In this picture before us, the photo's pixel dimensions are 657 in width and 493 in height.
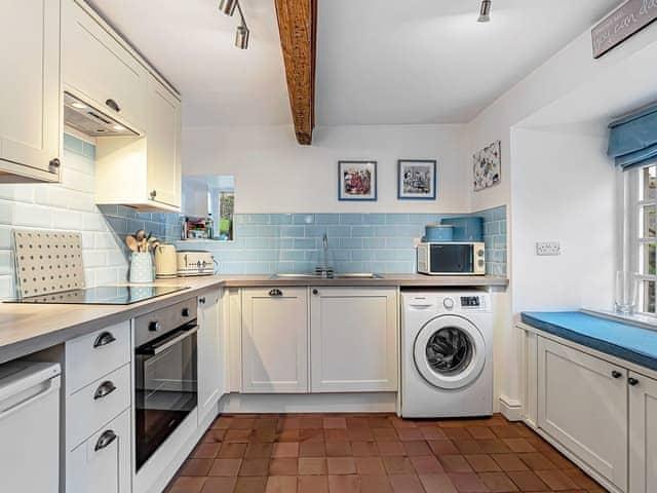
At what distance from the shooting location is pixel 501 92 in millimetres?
2502

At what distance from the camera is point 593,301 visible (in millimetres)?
2434

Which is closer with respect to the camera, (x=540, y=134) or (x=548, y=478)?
(x=548, y=478)

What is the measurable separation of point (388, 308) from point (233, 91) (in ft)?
5.92

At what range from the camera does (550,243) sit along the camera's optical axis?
7.98ft

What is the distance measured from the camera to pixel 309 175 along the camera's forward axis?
3.15 metres

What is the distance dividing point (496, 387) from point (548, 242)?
107cm

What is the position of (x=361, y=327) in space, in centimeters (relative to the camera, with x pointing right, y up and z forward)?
(23, -56, 254)

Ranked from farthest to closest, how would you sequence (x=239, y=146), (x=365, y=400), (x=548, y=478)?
1. (x=239, y=146)
2. (x=365, y=400)
3. (x=548, y=478)

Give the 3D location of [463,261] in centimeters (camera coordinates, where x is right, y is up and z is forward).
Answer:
(101, -11, 272)

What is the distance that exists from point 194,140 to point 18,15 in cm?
195

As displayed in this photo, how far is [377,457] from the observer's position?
2059 millimetres

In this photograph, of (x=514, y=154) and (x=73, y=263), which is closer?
(x=73, y=263)

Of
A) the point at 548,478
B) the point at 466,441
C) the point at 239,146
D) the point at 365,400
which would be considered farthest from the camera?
the point at 239,146

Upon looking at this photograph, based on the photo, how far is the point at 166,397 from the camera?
1716 mm

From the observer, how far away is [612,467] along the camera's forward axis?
168cm

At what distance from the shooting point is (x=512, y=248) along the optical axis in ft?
8.01

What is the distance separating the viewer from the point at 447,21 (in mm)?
1688

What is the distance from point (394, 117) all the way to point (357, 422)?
2320 millimetres

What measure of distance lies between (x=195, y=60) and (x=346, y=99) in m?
1.02

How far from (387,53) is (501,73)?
768 millimetres

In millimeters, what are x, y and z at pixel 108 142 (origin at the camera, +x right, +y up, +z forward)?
(-1247, 590, 2068)

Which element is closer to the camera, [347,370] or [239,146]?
[347,370]
